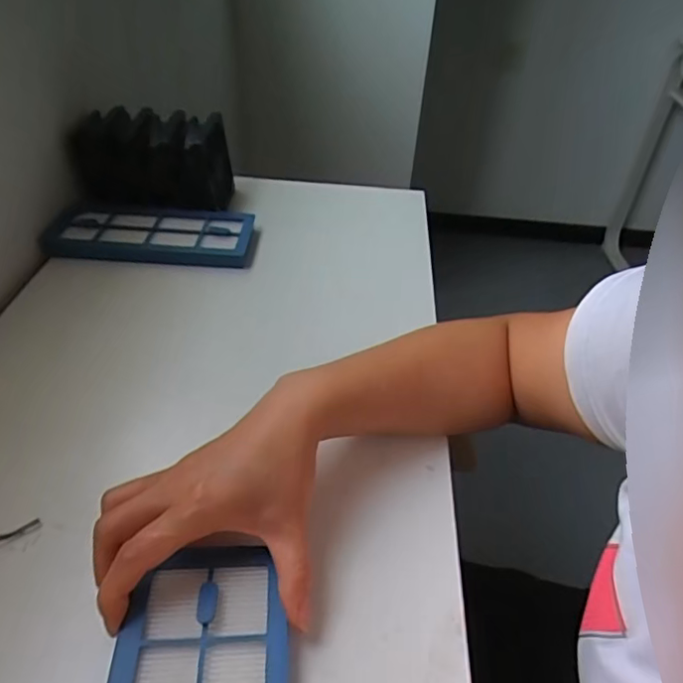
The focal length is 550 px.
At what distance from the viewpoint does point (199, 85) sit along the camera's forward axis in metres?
0.97

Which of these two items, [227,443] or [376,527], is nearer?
[227,443]

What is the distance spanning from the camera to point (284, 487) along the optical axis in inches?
12.37

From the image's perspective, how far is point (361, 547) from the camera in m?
0.36

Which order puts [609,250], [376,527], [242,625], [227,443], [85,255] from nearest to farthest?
[242,625], [227,443], [376,527], [85,255], [609,250]

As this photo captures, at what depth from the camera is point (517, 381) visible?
1.326 feet

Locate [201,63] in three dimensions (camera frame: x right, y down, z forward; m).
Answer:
(-0.229, -0.455, 0.902)

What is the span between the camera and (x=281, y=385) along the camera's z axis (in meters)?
0.36

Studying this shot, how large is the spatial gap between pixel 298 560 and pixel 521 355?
0.22 meters

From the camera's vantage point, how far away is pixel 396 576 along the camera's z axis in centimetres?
34.4

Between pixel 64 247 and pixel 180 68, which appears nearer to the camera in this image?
pixel 64 247

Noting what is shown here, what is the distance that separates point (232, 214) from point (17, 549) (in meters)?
0.40

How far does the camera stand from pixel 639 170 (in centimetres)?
196.5

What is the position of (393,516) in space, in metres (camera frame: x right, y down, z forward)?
(0.035, 0.118, 0.372)

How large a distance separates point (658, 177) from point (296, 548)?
224.9cm

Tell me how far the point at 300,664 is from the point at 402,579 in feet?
0.26

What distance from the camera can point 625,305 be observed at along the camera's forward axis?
1.002ft

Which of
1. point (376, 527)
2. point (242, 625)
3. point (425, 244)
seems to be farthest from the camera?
point (425, 244)

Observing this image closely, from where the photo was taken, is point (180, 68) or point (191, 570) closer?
point (191, 570)

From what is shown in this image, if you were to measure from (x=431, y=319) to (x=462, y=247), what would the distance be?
0.92 metres

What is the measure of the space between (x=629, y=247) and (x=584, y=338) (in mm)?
1992

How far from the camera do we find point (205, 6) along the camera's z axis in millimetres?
765

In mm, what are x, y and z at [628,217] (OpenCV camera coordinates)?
(1061, -456, 2041)
